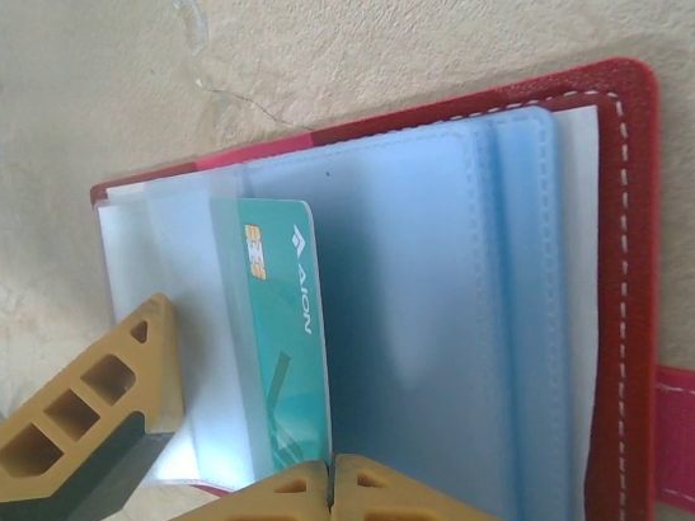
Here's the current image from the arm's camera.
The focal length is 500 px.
### In the photo, is the teal credit card near [276, 229] further right or further left than the red card holder near [615, 85]?
Left

### Ignoring horizontal offset, is the teal credit card near [276, 229] down or up from the red card holder near [615, 85] in the frame?
Down

### Quick check: if the gripper pushes 0.05 meters straight ahead, do the fingertips go beyond the teal credit card near [276, 229]?
Yep

